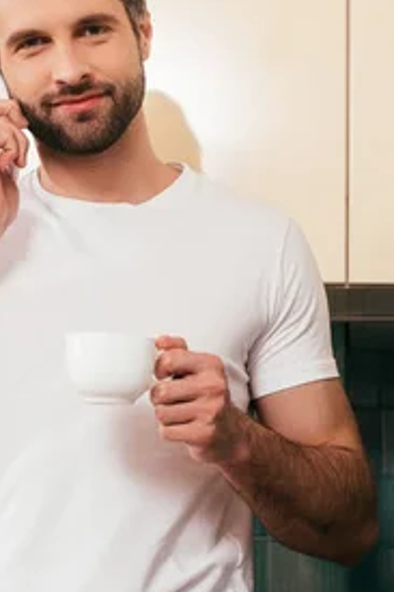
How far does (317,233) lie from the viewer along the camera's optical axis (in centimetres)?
198

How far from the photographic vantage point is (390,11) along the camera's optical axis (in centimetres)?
201

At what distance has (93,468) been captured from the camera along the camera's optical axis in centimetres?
156

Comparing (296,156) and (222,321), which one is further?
(296,156)

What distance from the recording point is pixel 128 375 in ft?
4.65

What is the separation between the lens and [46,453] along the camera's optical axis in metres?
1.56

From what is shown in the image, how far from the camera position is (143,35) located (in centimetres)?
181

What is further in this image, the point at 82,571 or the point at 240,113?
the point at 240,113

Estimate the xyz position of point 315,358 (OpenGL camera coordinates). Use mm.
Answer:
(119, -63, -1696)

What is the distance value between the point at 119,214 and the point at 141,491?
0.30 metres

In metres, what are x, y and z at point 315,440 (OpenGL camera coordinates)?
(0.12, -0.14, -1.69)

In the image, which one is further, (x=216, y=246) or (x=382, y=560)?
(x=382, y=560)

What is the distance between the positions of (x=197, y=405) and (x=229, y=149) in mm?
607

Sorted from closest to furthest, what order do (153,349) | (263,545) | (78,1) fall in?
(153,349)
(78,1)
(263,545)

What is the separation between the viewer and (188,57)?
2.02m

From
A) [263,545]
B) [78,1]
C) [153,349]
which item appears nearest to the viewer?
[153,349]

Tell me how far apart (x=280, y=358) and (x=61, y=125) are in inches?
12.8

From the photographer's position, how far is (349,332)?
89.3 inches

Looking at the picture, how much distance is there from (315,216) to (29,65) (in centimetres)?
43

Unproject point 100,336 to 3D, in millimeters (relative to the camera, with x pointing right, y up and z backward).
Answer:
(-81, -34, -1408)

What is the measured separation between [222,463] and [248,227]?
30 cm

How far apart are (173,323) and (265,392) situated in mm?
134

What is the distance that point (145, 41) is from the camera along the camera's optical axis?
1.82 m
